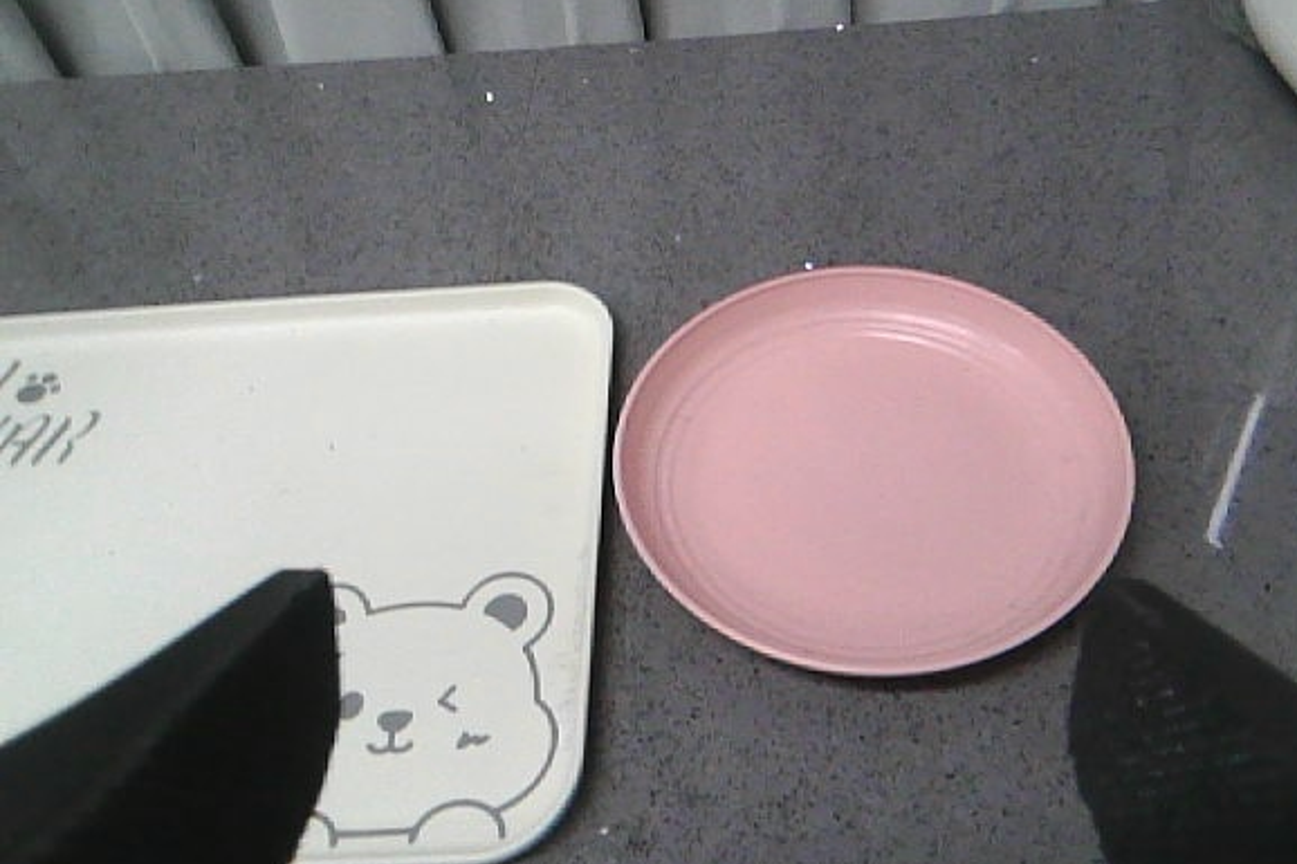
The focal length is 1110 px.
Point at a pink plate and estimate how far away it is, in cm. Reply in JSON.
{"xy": [876, 467], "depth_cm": 45.5}
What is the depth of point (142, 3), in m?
0.68
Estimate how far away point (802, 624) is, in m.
0.41
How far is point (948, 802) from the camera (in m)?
0.37
